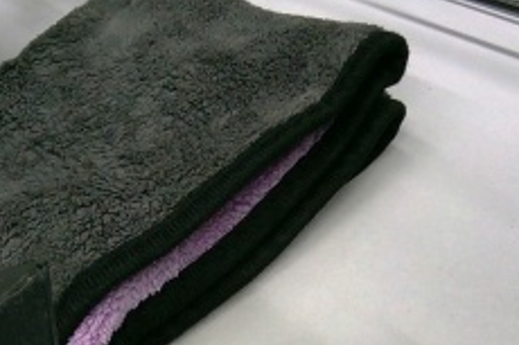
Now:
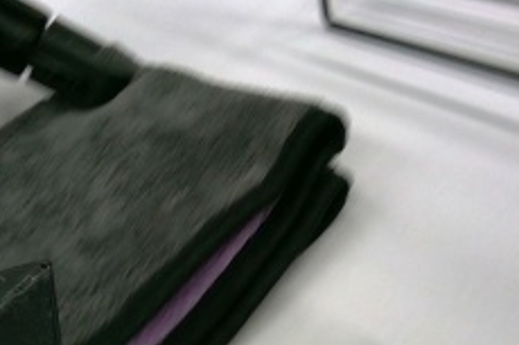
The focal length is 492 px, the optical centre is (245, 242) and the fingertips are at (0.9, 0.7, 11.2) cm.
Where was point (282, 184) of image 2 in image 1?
[339, 107]
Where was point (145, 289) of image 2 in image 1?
[194, 197]
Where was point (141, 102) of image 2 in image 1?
[188, 25]
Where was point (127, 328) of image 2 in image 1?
[175, 233]
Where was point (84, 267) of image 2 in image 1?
[128, 177]
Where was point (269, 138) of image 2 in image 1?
[327, 61]
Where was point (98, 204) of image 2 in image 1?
[143, 118]
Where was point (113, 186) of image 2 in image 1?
[160, 102]
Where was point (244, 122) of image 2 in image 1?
[300, 46]
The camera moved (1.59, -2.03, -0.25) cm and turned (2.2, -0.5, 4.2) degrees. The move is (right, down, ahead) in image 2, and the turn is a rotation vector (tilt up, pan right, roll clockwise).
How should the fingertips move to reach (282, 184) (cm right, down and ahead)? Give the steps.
Same point in image 1: (339, 107)
Lens distortion: small
With the camera's turn undone = (339, 107) rotated by (-2.2, 0.5, -4.2) degrees = (333, 120)
Shift in y = 120 - 184 = -64 px
Pixels from centre = 120 - 242 = -122 px
Depth = (focal length × move down - pixels from centre × move ahead) / shift = (492 × (-2.03) - (-122) × (-0.25)) / (-64) = (-998.76 - 30.5) / (-64) = -1029.26 / (-64) = 16.1 cm
Right of the camera = (x - centre x) × depth / focal length = (282 - 245) × 16.1 / 492 = 1.2 cm
Down from the camera = (y - centre y) × depth / focal length = (184 - 242) × 16.1 / 492 = -1.9 cm
Offset = (right, down, depth) - fingertips = (1.2, -1.9, 16.1) - (0.9, 0.7, 11.2) = (0.3, -2.6, 4.9) cm
Between the fingers? no
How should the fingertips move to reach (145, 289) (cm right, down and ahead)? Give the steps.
Same point in image 1: (194, 197)
Lens distortion: small
With the camera's turn undone = (194, 197) rotated by (-2.2, 0.5, -4.2) degrees = (196, 220)
Shift in y = 220 - 289 = -69 px
Pixels from centre = 220 - 242 = -22 px
Depth = (focal length × move down - pixels from centre × move ahead) / shift = (492 × (-2.03) - (-22) × (-0.25)) / (-69) = (-998.76 - 5.5) / (-69) = -1004.26 / (-69) = 14.6 cm
Right of the camera = (x - centre x) × depth / focal length = (145 - 245) × 14.6 / 492 = -3.0 cm
Down from the camera = (y - centre y) × depth / focal length = (289 - 242) × 14.6 / 492 = 1.4 cm
Offset = (right, down, depth) - fingertips = (-3.0, 1.4, 14.6) - (0.9, 0.7, 11.2) = (-3.9, 0.7, 3.4) cm
Between the fingers? no
